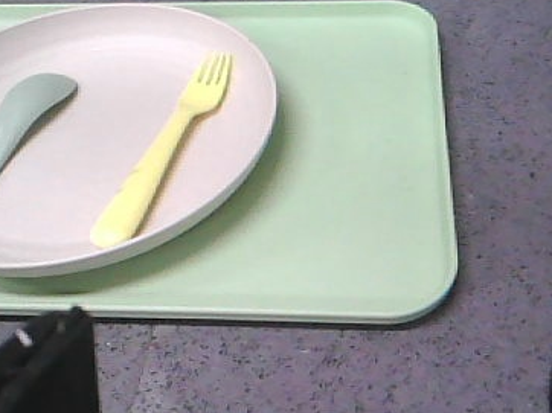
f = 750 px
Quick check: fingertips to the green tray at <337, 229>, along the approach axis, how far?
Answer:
251 mm
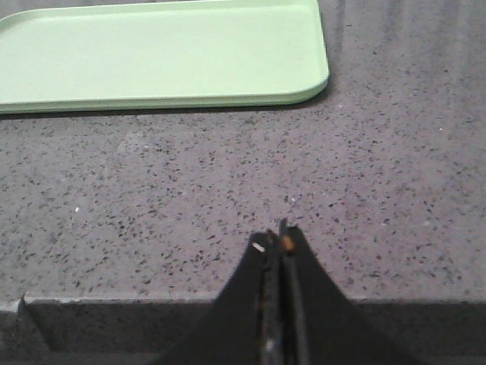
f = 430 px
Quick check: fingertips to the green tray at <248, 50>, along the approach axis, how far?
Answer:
316 mm
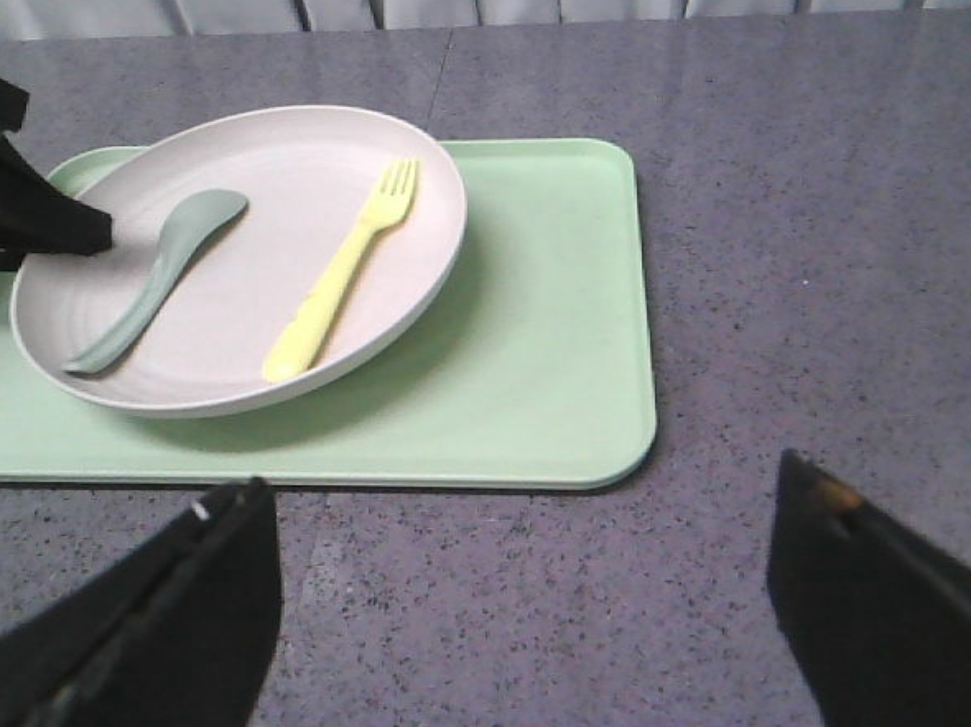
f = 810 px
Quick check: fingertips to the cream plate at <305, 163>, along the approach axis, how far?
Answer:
403 mm
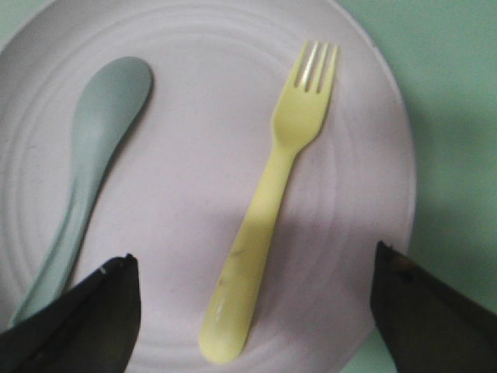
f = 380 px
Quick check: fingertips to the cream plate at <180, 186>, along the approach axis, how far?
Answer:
87 mm
